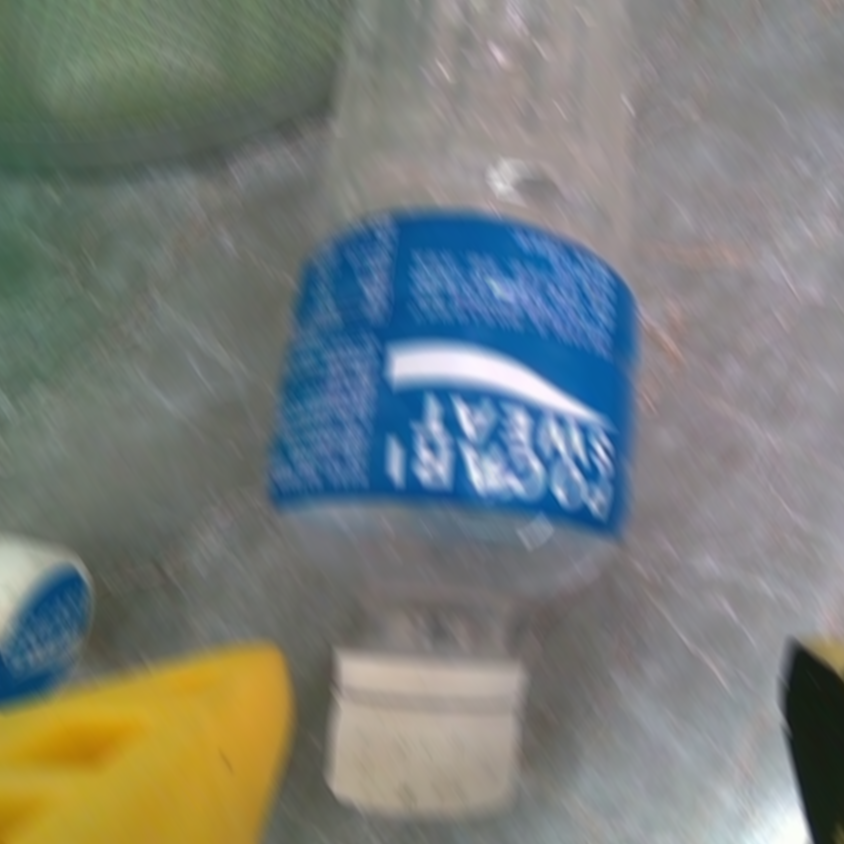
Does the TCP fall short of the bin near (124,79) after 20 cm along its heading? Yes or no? No
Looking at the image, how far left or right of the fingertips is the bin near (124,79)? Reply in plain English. It comes to 8.6 cm left.
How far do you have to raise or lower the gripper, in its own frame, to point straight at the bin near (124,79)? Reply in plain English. Shift 7.4 cm up to line up.
